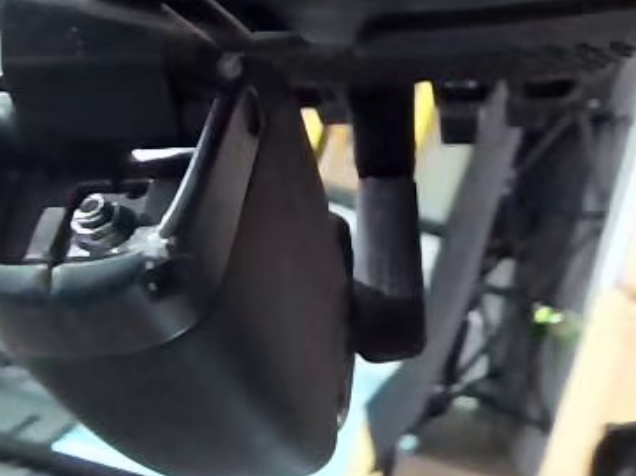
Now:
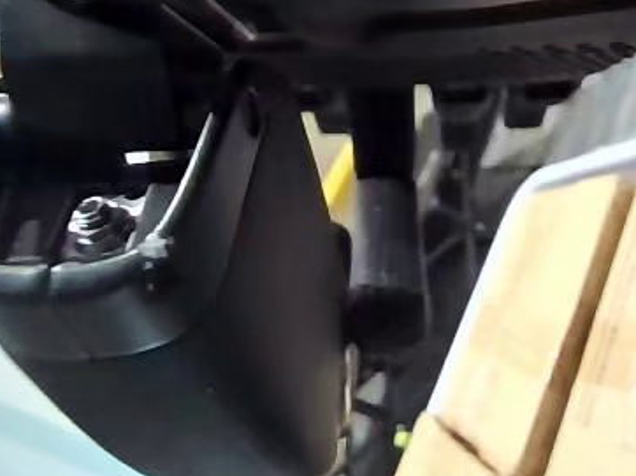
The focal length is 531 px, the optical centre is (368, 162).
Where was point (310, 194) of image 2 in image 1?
on the gripper
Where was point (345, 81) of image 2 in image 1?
on the gripper
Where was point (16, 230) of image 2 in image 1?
on the gripper
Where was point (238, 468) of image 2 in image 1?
on the gripper
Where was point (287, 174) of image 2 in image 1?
on the gripper
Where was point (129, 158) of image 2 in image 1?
moved
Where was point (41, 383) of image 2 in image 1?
on the gripper
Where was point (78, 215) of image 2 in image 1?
on the gripper
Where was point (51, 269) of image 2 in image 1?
on the gripper
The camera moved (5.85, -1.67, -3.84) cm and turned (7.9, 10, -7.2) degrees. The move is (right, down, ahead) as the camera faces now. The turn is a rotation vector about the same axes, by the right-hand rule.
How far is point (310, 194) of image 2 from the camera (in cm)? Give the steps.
Same point in image 1: it moves with the camera, so can't triangulate
Depth: about 8.9 cm
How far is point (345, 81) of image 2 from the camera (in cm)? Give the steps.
Same point in image 1: it moves with the camera, so can't triangulate
Depth: about 8.1 cm
